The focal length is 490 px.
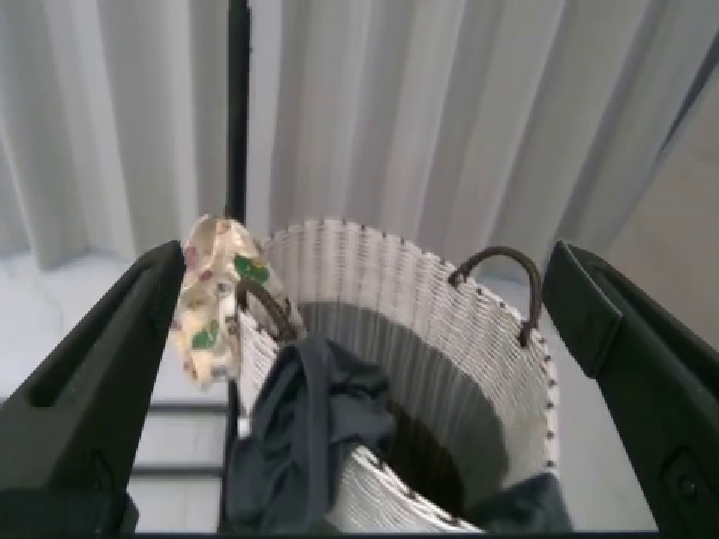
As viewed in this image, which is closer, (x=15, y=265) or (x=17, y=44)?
(x=17, y=44)

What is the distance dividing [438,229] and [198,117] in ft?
2.29

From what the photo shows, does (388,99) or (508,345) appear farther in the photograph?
(388,99)

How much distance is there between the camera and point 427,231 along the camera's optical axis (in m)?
1.36

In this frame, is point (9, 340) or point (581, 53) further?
point (581, 53)

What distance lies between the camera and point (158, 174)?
121.4 cm

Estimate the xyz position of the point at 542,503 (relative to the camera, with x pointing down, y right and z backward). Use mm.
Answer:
(191, 149, -402)

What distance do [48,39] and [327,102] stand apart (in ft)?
2.07

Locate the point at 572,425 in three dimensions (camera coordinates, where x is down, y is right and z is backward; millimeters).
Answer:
(338, 460, -1073)

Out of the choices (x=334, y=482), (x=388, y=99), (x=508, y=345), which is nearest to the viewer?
(x=334, y=482)

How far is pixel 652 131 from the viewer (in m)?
1.33

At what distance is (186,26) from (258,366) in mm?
846

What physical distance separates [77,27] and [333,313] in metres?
0.84

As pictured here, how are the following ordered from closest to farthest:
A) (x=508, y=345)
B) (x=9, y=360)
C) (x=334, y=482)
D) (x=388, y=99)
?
1. (x=334, y=482)
2. (x=508, y=345)
3. (x=9, y=360)
4. (x=388, y=99)

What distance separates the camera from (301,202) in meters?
1.31

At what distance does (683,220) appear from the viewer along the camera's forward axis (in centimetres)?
108.0

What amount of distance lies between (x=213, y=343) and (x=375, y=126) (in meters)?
0.82

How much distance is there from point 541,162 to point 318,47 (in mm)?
668

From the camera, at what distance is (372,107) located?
45.60 inches

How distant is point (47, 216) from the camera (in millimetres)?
1195

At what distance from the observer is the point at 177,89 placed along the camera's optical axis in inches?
42.82

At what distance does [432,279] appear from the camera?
70.7 cm

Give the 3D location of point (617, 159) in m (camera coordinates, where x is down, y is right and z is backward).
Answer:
(-0.307, 0.715, -1.383)
